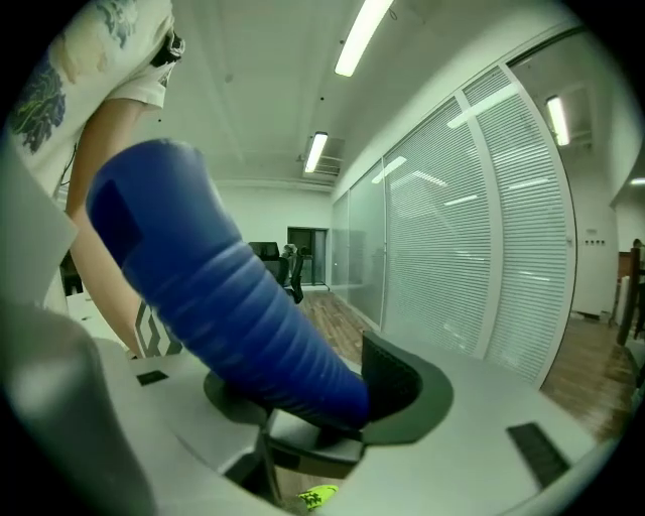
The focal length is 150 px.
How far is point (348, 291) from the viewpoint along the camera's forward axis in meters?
3.377

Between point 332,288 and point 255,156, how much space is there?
174.84 inches

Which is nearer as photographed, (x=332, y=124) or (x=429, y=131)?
(x=429, y=131)

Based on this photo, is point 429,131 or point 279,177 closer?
point 429,131

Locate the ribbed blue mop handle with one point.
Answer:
(233,303)

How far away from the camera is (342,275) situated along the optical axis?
3.774m

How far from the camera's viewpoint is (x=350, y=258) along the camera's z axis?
129.17 inches

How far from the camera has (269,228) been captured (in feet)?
14.609

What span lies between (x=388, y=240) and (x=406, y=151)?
1.180m

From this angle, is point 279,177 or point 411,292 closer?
point 411,292

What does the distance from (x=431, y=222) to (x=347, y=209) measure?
2.327 metres

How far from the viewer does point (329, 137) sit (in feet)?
10.563

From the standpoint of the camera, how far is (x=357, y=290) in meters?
2.942

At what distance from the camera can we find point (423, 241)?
142.0 cm

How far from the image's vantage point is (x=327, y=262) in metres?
5.040

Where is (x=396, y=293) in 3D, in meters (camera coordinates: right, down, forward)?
(0.916, 0.461, 1.824)

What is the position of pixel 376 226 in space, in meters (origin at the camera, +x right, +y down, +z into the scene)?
(0.801, -0.493, 2.285)

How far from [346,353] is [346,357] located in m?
0.076
